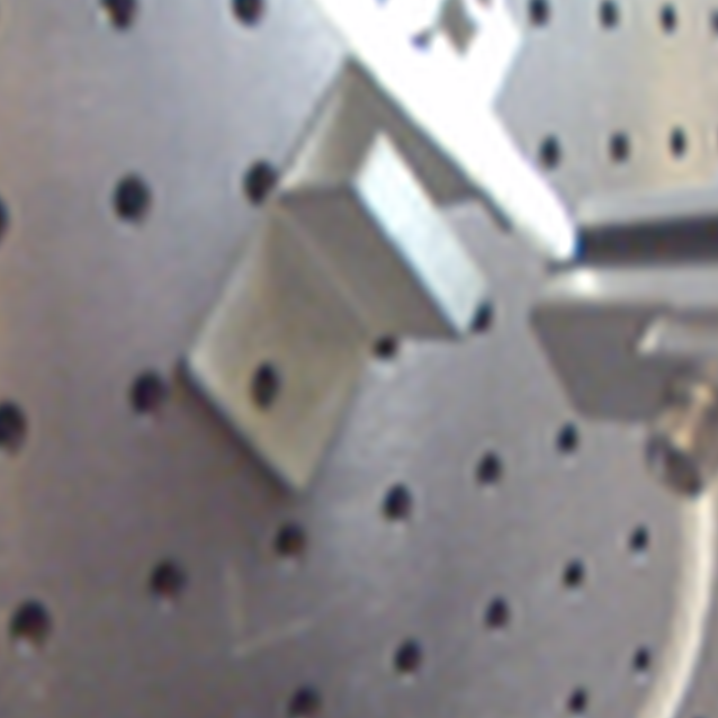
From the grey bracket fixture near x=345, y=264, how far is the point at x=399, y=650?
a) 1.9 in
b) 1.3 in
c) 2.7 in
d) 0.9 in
c

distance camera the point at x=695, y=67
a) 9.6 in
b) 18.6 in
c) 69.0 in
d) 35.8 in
a

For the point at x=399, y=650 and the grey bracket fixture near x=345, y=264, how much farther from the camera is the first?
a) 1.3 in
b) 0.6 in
a

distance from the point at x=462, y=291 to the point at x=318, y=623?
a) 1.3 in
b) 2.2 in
b

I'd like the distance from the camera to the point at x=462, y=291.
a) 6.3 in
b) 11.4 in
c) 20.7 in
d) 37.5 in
a

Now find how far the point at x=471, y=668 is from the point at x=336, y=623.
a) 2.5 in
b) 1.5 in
b

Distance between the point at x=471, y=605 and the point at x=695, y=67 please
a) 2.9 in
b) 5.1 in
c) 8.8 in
b

